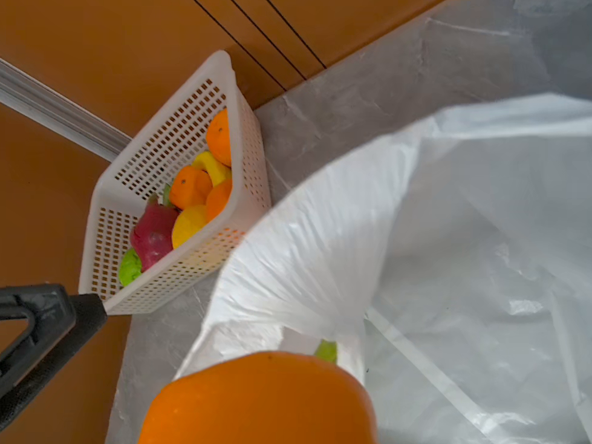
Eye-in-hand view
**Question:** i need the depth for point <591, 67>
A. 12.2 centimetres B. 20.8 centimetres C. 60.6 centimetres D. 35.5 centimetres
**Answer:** D.

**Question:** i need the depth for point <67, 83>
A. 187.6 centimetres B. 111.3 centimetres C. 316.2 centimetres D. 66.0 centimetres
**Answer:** D.

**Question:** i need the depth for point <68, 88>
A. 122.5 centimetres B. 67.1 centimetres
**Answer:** B.

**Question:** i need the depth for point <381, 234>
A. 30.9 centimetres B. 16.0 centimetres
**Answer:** B.

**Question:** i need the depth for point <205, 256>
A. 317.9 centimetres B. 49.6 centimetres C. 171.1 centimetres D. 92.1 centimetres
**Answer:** B.

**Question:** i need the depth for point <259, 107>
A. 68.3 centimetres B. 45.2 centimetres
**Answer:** A.

